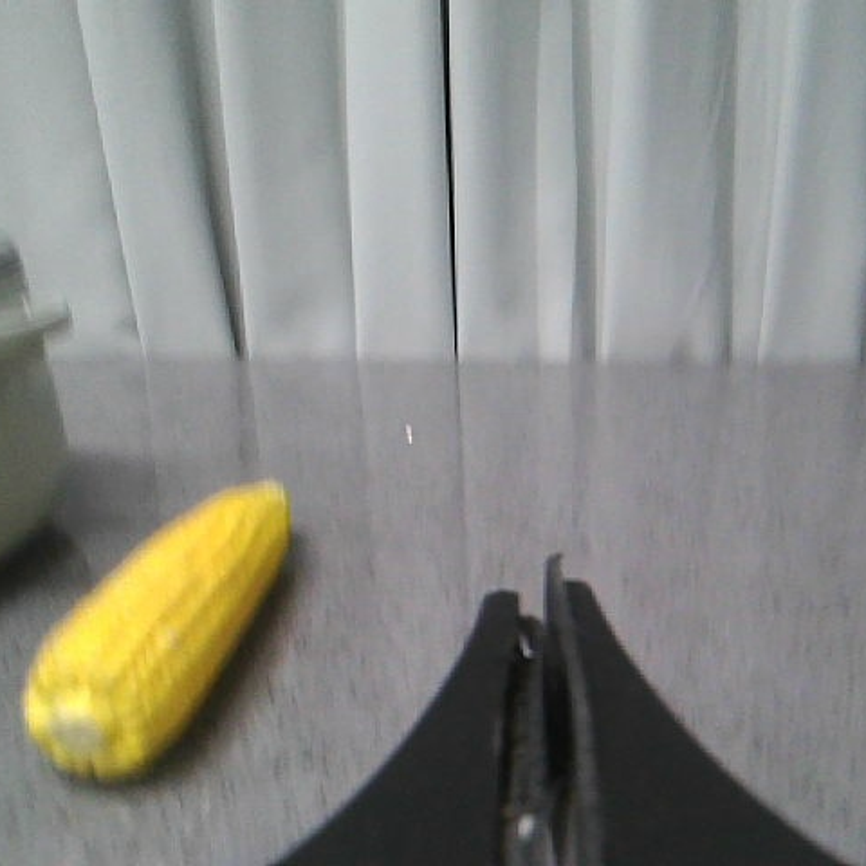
- From this photo, how wide is the corn at (125, 672)? Answer in inches. Digits only.
= 2.2
- What distance is the corn at (125, 672) from the camera at? Answer in inches. Digits only.
= 11.1
